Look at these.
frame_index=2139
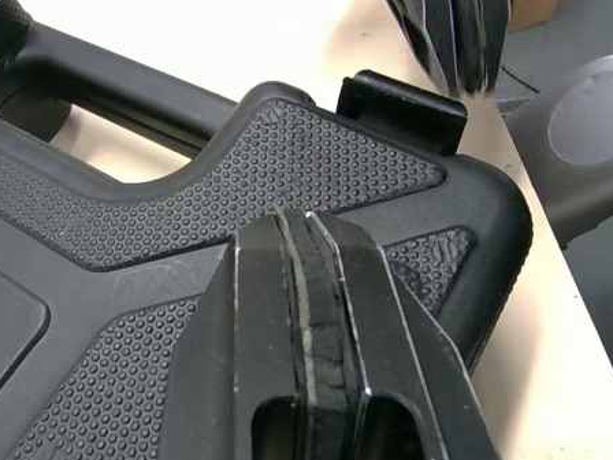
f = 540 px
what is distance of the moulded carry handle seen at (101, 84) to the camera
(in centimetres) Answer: 17.4 centimetres
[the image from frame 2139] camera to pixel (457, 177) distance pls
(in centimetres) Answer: 12.4 centimetres
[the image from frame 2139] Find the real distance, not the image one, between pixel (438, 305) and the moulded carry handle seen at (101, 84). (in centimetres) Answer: 13.0 centimetres
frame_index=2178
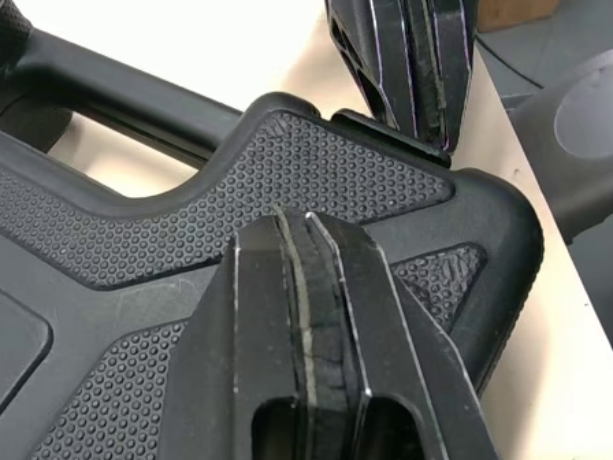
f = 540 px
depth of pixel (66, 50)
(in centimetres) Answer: 17.7 centimetres
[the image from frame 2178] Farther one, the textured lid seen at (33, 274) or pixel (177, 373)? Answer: The textured lid seen at (33, 274)
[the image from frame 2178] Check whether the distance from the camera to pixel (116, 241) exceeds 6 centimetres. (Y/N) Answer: Y
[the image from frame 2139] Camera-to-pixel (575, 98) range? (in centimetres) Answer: 37.2 centimetres
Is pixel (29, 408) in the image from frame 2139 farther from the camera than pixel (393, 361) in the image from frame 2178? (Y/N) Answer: Y
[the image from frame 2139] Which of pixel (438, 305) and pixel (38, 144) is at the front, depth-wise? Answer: Pixel (438, 305)
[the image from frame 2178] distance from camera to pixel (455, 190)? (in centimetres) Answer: 11.8 centimetres
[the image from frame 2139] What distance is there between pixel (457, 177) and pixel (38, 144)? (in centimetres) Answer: 10.6 centimetres
